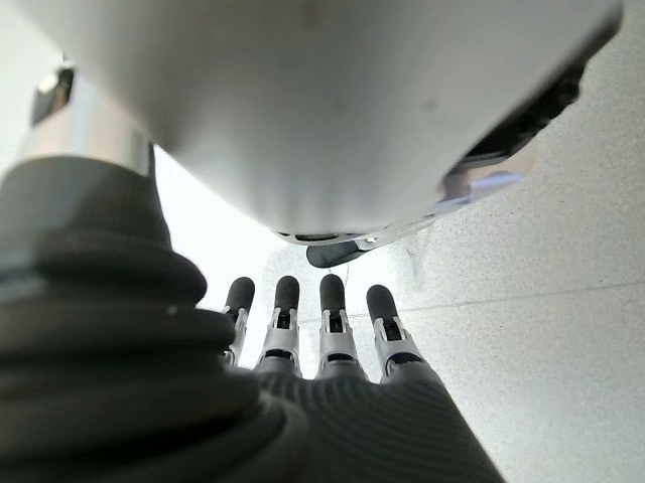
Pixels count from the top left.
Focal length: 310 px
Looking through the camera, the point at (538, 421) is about 45.7 centimeters away.
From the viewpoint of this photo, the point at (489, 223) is 50.2 centimeters away.
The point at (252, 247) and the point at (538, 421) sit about 51.2 centimeters from each other.
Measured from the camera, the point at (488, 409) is 45.7 centimeters away.
